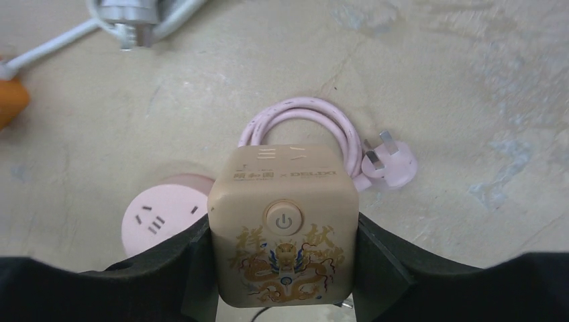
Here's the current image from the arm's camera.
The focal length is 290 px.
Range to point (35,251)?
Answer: 29.2cm.
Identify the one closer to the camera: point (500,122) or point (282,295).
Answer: Point (282,295).
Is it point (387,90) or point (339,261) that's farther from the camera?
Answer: Point (387,90).
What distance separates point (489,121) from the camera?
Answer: 21.5cm.
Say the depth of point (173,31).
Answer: 22.0cm.
